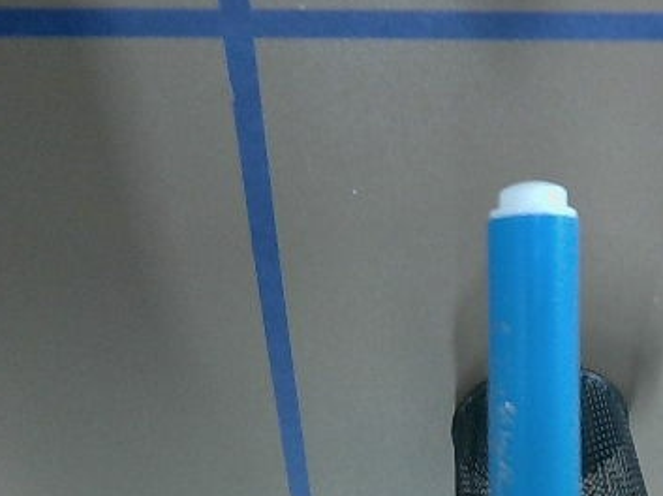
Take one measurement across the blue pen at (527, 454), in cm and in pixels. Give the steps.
True size: about 1.3 cm
Edge pixels: (489, 454), (579, 454)
Size in pixels = 579 - 489 = 90 px
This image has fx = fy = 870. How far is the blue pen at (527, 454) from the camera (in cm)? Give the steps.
Distance from the camera = focal length * true size / size in pixels = 870 * 1.3 / 90 = 12.6 cm
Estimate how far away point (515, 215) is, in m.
0.12
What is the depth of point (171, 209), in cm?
32.7
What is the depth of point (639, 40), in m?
0.29
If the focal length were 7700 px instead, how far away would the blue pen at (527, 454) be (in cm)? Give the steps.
Distance from the camera = focal length * true size / size in pixels = 7700 * 1.3 / 90 = 111.2 cm
